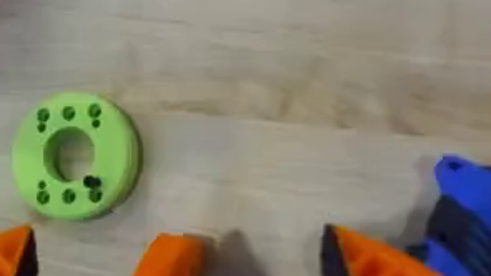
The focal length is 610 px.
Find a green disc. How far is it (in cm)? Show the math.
Location: (72, 113)
Opposite edges: (12, 156), (138, 156)
Span in the image = 138 - 12 = 126 px
True span: about 9.0 cm
Depth = focal length * true span / span in the image = 610 * 9.0 / 126 = 43.6 cm
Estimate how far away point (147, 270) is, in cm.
33.4
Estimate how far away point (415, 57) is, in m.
0.383
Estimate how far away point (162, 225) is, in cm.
41.5
